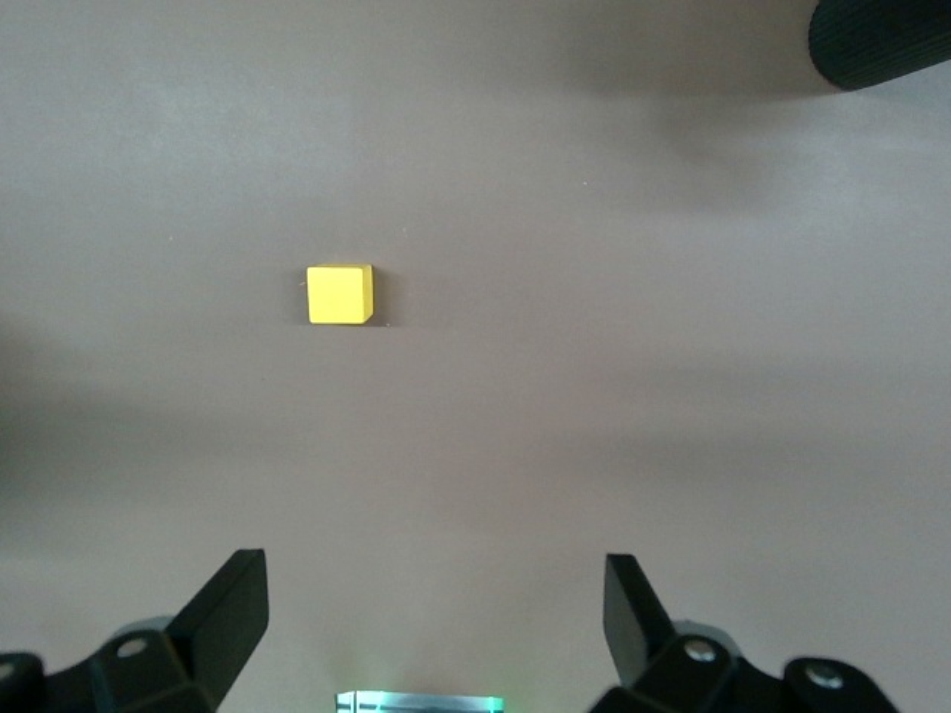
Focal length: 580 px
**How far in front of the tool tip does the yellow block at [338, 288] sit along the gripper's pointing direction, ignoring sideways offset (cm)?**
35.3 centimetres

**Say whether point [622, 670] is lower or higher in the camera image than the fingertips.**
lower

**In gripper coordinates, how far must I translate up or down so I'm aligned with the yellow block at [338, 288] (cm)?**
8.1 centimetres up

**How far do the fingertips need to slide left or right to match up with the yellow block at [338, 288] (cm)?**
11.0 centimetres to the left

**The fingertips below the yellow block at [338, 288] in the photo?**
yes

